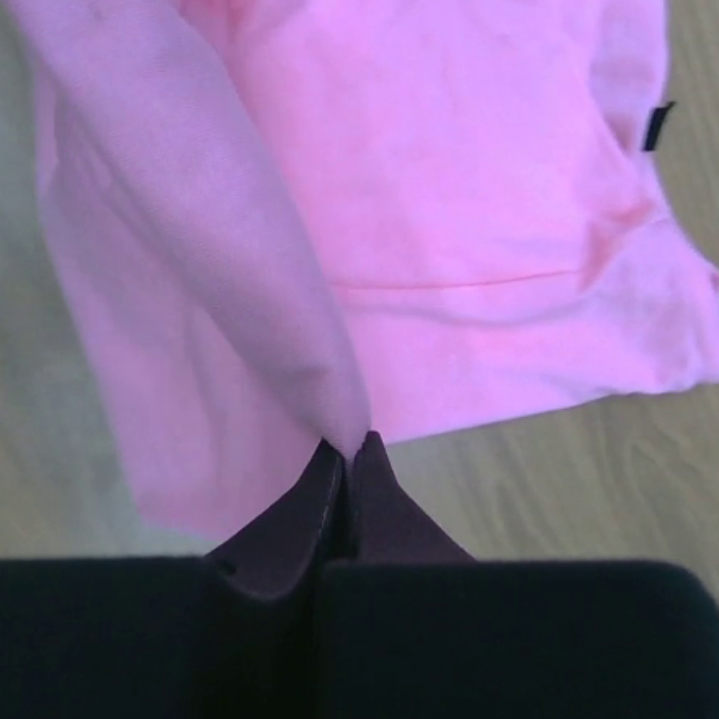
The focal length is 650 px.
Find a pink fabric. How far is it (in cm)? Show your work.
Pixel: (332, 185)
Opposite edges: (54, 261), (641, 136)
Size in the image = sqrt((641 - 54)**2 + (261 - 136)**2) = 600 px
Actual size ~ 23.1 cm
Depth = focal length * actual size / size in the image = 650 * 23.1 / 600 = 25.0 cm
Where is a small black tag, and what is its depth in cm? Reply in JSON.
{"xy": [659, 113], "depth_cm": 25.9}
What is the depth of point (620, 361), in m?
0.274
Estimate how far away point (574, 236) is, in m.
0.258
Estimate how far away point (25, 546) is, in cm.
25.5
